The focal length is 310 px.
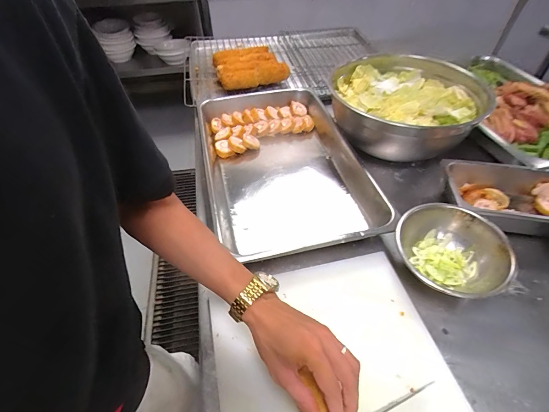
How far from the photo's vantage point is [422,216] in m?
0.561

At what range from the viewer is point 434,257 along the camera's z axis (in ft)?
1.797

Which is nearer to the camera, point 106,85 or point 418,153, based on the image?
point 106,85

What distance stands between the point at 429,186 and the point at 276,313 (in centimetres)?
50.0

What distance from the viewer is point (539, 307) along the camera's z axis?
503 mm

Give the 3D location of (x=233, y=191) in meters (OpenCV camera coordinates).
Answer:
(-0.094, -0.034, 0.701)

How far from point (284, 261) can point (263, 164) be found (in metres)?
0.285

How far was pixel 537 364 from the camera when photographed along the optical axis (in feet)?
1.448

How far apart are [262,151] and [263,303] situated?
0.490 m

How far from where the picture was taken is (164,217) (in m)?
0.388

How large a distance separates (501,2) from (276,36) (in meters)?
1.831

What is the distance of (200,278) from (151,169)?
14.9 cm

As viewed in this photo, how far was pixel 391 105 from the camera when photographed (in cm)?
72.4

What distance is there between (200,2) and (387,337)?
224.8cm

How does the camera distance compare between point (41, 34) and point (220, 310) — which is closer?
point (41, 34)

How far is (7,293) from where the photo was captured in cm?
18.9

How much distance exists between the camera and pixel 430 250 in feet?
1.823

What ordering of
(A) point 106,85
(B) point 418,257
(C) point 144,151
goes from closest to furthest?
(A) point 106,85 < (C) point 144,151 < (B) point 418,257

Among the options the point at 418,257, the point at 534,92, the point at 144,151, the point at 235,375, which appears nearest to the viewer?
the point at 144,151

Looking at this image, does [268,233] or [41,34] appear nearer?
[41,34]

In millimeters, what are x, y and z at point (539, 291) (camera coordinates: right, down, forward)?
(448, 144, 518)

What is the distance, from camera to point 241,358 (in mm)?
434

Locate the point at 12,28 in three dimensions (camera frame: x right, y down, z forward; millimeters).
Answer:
(-144, -97, 167)
